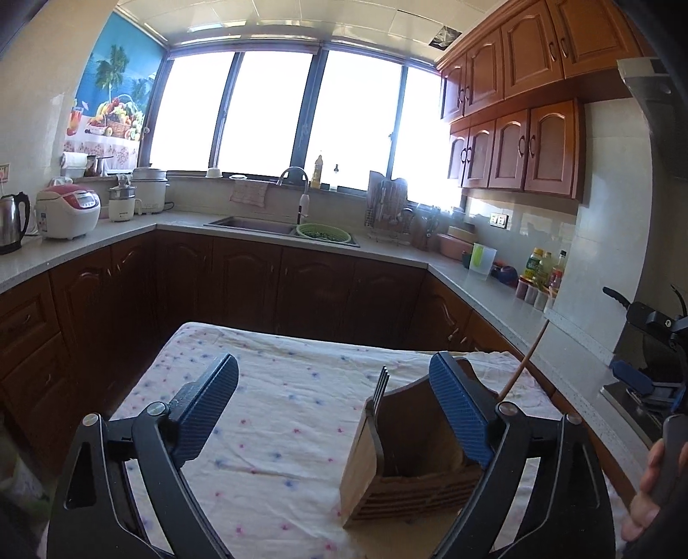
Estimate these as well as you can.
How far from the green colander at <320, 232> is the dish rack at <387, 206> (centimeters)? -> Measured in 3D, the distance from the dish rack at <387, 206> to the green colander at <320, 232> is 43 centimetres.
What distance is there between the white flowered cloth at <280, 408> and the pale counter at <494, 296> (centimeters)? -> The white flowered cloth at <280, 408> and the pale counter at <494, 296> are 91 centimetres apart.
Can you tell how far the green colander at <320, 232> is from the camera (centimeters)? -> Relative to the camera, the green colander at <320, 232> sits at a depth of 145 centimetres.
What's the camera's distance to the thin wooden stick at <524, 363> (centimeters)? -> The distance from the camera to the thin wooden stick at <524, 363> is 20 centimetres.
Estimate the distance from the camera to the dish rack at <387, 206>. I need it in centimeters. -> Looking through the camera, the dish rack at <387, 206> is about 151 centimetres away.
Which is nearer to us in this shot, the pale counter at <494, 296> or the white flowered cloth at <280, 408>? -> Measured from the camera, the closer of the pale counter at <494, 296> and the white flowered cloth at <280, 408> is the white flowered cloth.
